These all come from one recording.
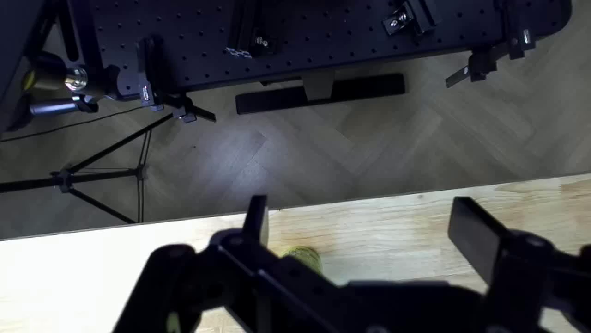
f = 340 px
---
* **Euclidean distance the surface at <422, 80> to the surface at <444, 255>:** 0.83 m
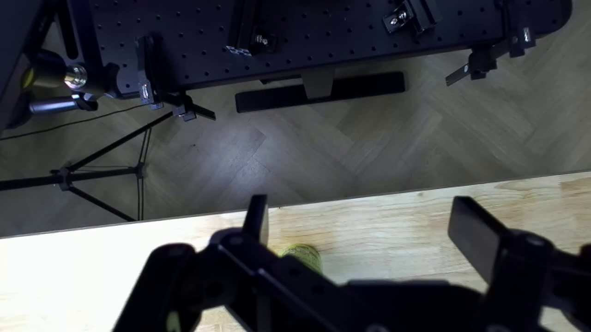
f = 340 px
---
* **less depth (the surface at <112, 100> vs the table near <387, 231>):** the table near <387, 231>
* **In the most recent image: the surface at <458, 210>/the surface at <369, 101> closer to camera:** the surface at <458, 210>
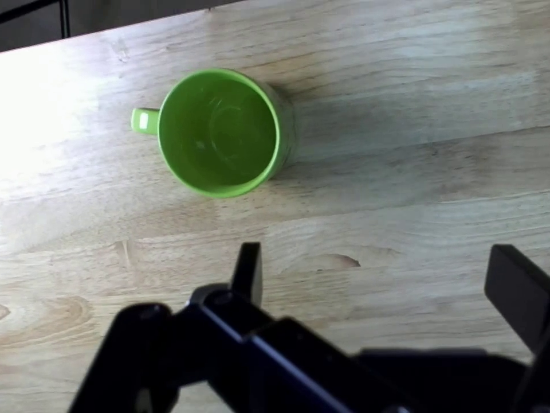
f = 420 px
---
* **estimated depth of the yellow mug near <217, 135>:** 0.37 m
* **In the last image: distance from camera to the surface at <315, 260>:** 0.39 m
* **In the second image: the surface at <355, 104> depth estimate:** 1.23 m
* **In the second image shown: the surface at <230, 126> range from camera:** 1.26 m
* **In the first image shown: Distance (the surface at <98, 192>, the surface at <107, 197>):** 0.04 m
